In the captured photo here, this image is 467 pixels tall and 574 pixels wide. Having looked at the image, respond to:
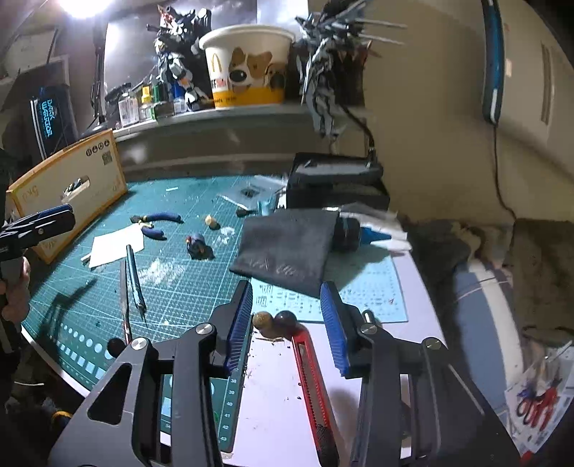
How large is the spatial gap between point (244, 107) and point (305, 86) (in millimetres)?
112

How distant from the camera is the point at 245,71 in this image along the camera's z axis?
10.99 inches

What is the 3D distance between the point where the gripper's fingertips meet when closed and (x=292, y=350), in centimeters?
7.1

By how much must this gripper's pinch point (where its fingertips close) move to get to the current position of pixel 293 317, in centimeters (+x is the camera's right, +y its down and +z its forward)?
(0.6, 3.5, 4.5)

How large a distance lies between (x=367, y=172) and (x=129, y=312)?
0.341 meters

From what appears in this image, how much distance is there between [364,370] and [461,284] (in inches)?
20.00

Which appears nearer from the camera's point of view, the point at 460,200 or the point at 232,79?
the point at 232,79

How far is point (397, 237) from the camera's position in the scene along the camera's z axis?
26.9cm

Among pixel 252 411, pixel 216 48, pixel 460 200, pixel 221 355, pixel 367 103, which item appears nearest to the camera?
pixel 221 355

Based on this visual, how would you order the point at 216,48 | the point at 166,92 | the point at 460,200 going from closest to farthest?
the point at 216,48, the point at 166,92, the point at 460,200

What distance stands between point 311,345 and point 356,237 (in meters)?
0.125

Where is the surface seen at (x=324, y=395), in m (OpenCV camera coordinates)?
(0.029, 0.121, 0.129)

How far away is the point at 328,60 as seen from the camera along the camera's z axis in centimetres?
26.2

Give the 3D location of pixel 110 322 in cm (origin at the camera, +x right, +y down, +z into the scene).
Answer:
(-18.6, 9.7, 16.6)

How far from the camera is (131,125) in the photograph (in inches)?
15.17

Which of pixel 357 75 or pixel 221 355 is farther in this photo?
pixel 357 75

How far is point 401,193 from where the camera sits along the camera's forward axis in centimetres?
58.9

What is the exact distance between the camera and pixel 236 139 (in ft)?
1.540

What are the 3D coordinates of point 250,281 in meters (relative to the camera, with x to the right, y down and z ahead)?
(-0.036, 0.051, 0.224)

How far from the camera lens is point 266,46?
0.259m

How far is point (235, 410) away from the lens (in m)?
0.120

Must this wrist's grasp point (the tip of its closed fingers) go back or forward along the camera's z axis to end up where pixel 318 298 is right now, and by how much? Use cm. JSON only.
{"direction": "forward", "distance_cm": 7.4}

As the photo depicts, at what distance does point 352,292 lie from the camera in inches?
8.17

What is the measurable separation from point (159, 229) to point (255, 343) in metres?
0.232

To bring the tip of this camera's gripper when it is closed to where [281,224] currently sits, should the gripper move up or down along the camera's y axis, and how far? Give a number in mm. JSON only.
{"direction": "up", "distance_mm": 44}

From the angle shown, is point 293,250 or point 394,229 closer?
point 293,250

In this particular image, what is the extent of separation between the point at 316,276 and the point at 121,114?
0.544 meters
